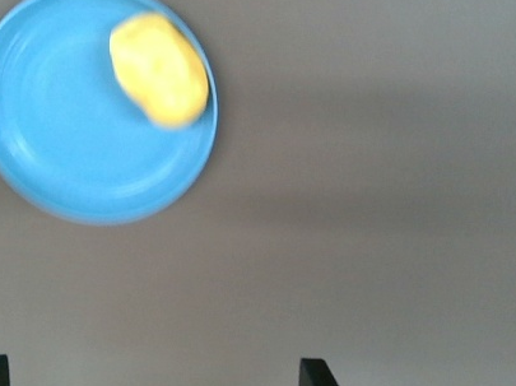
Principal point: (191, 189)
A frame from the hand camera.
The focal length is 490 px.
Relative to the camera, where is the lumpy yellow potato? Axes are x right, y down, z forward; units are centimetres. (-2.5, -8.9, 36.5)
